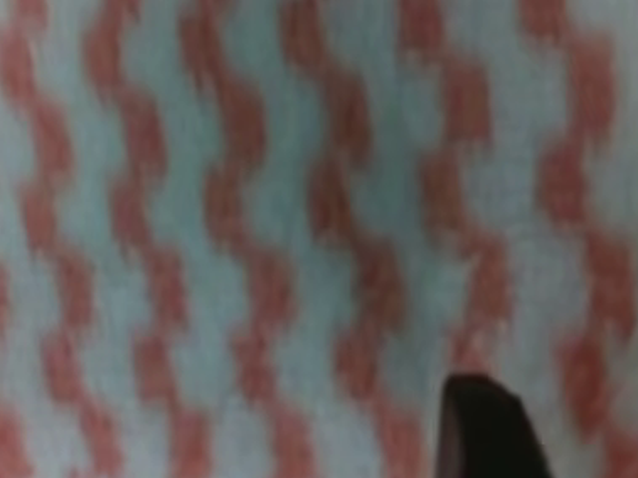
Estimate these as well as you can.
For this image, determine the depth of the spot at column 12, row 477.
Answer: 15.7 cm
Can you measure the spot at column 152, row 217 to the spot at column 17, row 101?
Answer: 2.5 cm
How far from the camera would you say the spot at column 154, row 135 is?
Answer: 13.8 cm
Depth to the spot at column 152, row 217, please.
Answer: 14.2 cm
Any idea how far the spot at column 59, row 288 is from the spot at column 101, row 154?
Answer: 2.2 cm
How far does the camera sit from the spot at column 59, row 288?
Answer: 14.7 cm
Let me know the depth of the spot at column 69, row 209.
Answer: 14.3 cm
